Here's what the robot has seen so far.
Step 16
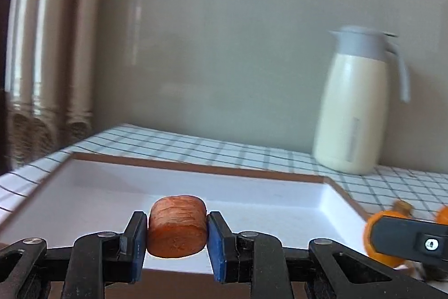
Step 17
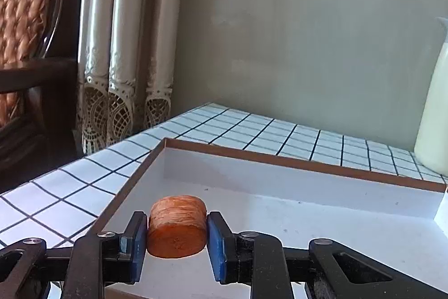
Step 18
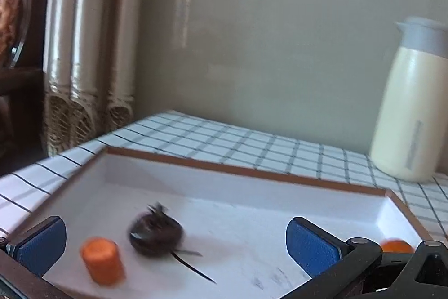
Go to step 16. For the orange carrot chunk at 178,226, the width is 2.3 centimetres.
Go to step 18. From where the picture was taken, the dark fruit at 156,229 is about 25.4 centimetres away.
